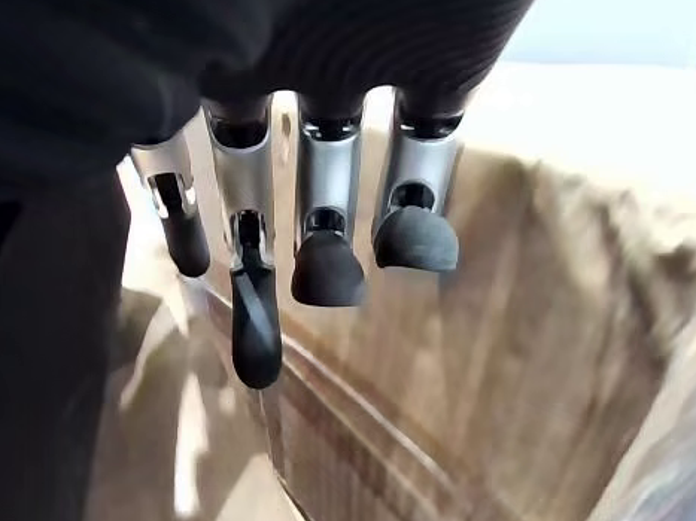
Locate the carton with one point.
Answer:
(495,375)

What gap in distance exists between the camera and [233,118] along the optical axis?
0.100 metres

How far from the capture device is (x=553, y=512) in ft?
0.432

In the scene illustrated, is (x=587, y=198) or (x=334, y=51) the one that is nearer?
(x=334, y=51)

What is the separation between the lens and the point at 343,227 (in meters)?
0.120

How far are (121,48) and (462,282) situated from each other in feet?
0.337

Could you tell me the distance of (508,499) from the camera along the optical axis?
0.144 metres

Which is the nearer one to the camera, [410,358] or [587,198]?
[587,198]

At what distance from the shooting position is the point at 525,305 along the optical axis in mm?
119

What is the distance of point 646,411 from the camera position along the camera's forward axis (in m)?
0.105

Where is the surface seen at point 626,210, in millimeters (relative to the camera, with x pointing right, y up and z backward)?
(50, 9, -97)

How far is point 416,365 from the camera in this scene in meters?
0.158

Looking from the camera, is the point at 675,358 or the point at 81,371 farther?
the point at 675,358

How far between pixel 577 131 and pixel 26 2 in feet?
0.394

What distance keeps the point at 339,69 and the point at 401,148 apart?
0.036 meters

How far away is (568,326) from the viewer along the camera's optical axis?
112 millimetres

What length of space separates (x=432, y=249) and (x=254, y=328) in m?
0.048

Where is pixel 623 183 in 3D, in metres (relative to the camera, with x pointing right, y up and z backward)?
(0.050, 0.014, -0.098)
